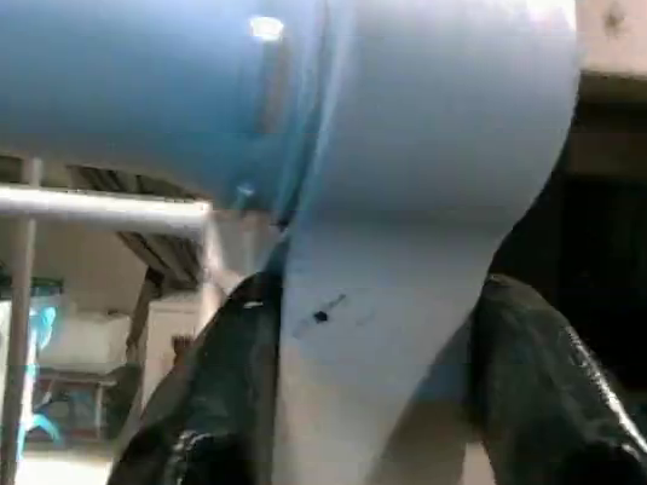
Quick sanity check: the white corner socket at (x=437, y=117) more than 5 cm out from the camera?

yes

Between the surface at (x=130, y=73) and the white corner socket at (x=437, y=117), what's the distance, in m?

0.049 m

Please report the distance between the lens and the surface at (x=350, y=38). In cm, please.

7.2 cm

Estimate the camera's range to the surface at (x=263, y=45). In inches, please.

3.0 in

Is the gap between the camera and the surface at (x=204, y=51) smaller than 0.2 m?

yes

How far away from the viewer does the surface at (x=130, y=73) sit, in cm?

7.7 cm

